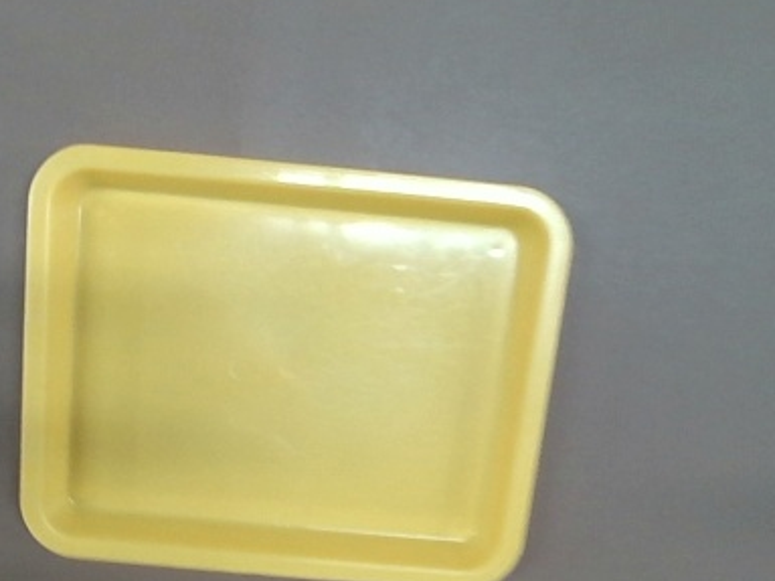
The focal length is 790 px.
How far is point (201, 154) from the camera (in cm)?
49.5
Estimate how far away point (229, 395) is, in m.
0.53
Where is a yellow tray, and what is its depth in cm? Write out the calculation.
Location: (288, 363)
Endpoints: (25, 346), (547, 392)
Span in pixels = sqrt((547 - 25)^2 + (392 - 346)^2) = 524 px
Physical span: about 33.8 cm
Distance = focal length * physical span / span in pixels = 790 * 33.8 / 524 = 51.0 cm
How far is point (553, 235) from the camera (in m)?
0.49
